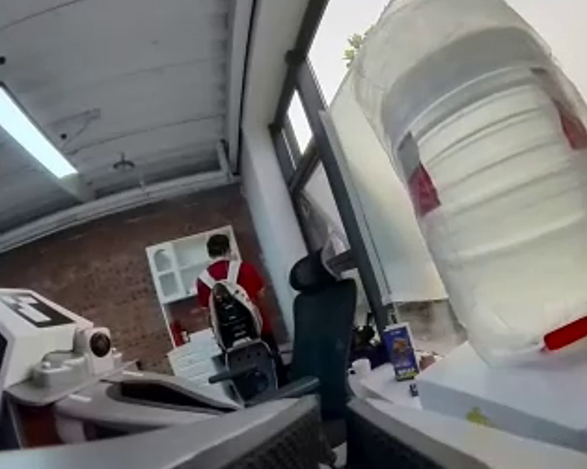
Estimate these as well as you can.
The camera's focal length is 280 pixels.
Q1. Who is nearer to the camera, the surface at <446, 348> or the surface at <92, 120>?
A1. the surface at <446, 348>

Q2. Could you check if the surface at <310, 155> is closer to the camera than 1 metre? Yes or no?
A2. no

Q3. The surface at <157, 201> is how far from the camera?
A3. 3.3 metres

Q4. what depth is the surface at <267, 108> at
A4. 2.5 metres

